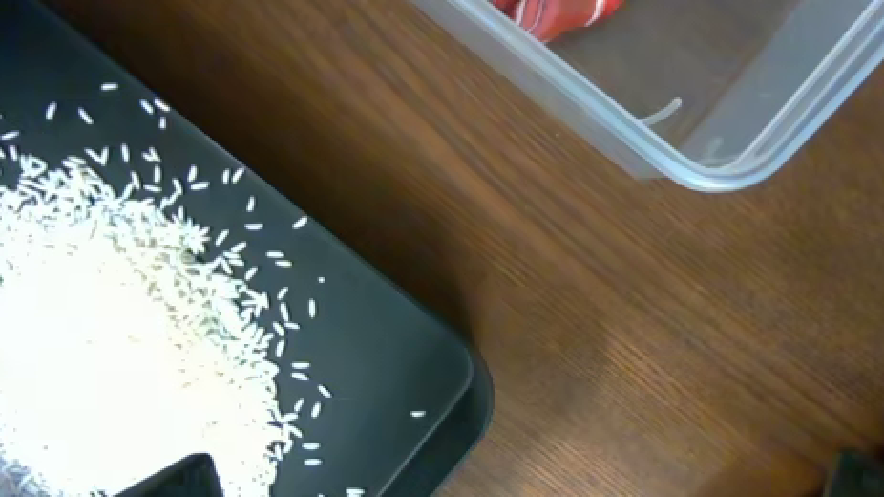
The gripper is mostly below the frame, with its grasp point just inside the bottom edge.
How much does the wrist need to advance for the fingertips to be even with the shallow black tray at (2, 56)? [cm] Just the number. 17.5
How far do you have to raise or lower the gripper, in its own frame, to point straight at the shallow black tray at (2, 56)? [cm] up by 4.1
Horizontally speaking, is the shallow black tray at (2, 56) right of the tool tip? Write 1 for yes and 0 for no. 0
